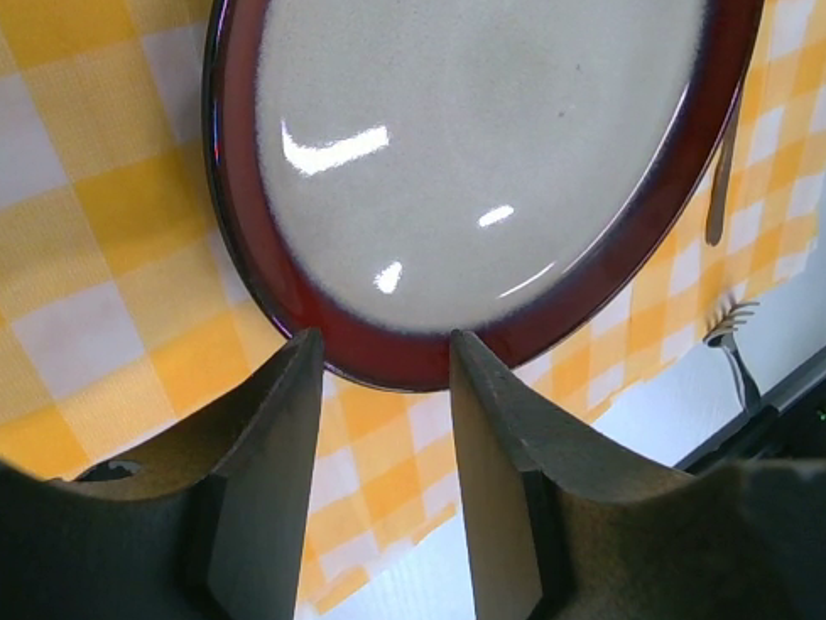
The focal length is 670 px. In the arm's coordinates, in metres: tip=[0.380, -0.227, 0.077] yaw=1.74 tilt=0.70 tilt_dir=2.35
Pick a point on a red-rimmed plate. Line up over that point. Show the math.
Red-rimmed plate: pixel (478, 54)
Where the gripper would land: (295, 266)
Offset right in the picture: about 0.061 m
Offset up in the picture: about 0.048 m
Picture right, in the arm's axes = (cos(yaw), sin(yaw)) = (cos(1.74), sin(1.74)) = (-0.168, 0.986)
Picture up, in the arm's axes = (-sin(yaw), cos(yaw)) = (-0.986, -0.168)
Move = offset right * picture right + offset up * picture up = 0.061 * (-0.168, 0.986) + 0.048 * (-0.986, -0.168) = (-0.058, 0.052) m
Goal = tip + move = (0.380, -0.227) + (-0.058, 0.052) = (0.322, -0.175) m
Distance to move = sqrt((-0.058)^2 + 0.052^2) = 0.078 m
Lined up already (within 0.02 m)? 0.078 >= 0.02, so no
